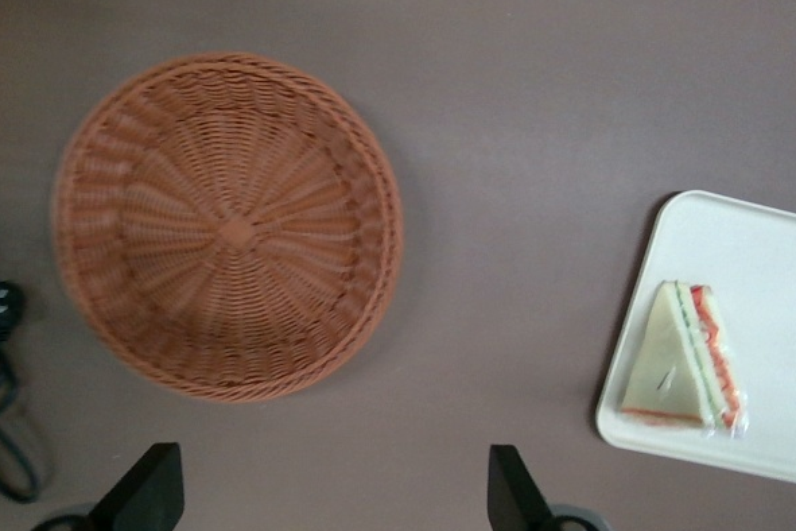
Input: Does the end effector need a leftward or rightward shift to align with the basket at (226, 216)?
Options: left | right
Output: left
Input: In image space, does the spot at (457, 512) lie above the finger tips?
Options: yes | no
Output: no
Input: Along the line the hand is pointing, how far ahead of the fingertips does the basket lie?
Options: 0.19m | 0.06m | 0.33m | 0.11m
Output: 0.33m
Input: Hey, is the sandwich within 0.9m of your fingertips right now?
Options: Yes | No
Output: Yes
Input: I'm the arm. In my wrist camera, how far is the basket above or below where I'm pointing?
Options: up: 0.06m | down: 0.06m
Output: up: 0.06m
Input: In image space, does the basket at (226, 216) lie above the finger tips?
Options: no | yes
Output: yes
